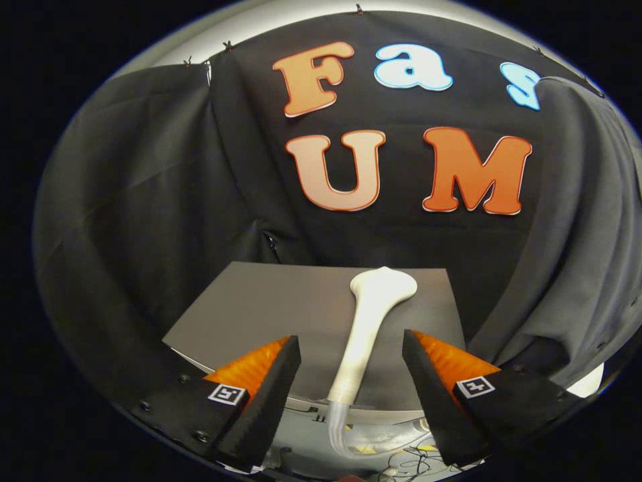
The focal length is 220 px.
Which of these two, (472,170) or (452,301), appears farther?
(472,170)

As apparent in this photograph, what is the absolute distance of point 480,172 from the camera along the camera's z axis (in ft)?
1.773

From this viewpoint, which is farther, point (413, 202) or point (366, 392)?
point (413, 202)

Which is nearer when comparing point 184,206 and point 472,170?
point 472,170

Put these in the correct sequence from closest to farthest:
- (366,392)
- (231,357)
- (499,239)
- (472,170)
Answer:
1. (366,392)
2. (231,357)
3. (472,170)
4. (499,239)

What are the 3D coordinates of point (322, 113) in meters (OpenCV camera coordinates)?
(-0.010, -0.495, 0.625)

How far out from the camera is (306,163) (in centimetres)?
75.4

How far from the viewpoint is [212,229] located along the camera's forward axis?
80.0 centimetres

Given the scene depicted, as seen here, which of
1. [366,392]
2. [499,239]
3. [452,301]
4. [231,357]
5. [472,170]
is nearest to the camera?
[366,392]

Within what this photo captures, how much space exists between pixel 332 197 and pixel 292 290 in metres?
0.497

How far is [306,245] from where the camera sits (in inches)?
39.67

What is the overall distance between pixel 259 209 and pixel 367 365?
0.872 m

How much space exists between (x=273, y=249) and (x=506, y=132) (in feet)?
3.874

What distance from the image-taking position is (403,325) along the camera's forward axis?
0.296 meters

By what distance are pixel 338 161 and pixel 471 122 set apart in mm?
480

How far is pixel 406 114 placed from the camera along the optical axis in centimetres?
53.8

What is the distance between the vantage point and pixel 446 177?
0.599 meters

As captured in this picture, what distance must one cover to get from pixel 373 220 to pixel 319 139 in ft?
1.276

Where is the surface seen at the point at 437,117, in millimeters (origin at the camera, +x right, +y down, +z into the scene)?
(340, -450, 506)

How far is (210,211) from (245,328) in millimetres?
623

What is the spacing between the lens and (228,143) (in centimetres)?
76.1

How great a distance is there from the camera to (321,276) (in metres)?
0.432

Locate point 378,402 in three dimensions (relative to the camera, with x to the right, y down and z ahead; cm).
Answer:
(5.8, 21.1, 17.8)
